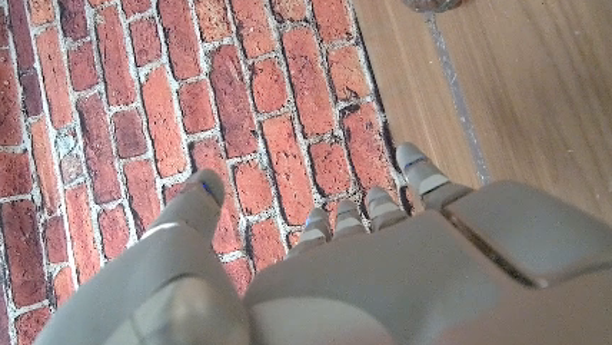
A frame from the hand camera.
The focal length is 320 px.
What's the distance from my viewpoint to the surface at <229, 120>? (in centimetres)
55.5
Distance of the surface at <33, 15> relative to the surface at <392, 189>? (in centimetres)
76.3
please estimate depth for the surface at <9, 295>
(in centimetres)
58.7
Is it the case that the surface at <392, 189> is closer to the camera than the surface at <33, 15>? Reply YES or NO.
YES
